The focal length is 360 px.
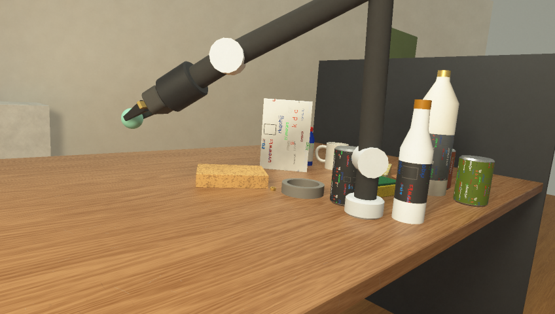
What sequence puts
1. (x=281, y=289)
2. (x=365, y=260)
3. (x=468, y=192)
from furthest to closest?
(x=468, y=192)
(x=365, y=260)
(x=281, y=289)

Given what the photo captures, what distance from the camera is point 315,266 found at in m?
0.477

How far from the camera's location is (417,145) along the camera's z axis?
65.9 cm

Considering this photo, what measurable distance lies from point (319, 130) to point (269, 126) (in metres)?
0.814

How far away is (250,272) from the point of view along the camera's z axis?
44.9 cm

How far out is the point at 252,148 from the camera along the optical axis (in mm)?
1497

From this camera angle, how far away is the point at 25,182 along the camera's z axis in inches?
30.53

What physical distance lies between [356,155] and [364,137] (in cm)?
4.0

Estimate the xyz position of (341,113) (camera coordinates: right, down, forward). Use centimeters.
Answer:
(30.9, -21.1, 174.9)

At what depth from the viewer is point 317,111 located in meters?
1.853

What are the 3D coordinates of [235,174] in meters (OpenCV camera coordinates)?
(-0.098, 0.042, 0.842)

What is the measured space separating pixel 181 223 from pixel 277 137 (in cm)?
53.5

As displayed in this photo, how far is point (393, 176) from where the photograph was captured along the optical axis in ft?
3.586

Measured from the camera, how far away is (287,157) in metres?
1.087

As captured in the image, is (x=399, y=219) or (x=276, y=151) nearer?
(x=399, y=219)

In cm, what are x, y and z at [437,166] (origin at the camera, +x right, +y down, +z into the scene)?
(39.7, 2.4, 89.5)

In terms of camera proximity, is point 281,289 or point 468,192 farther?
point 468,192

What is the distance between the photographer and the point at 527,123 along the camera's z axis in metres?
1.209

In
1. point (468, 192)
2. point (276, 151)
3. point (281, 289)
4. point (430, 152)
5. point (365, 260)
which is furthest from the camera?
point (276, 151)

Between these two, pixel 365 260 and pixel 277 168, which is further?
pixel 277 168

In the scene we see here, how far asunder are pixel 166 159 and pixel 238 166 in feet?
1.046

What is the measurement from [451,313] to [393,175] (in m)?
0.726

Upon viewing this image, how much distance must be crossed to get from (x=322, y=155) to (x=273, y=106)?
455 millimetres
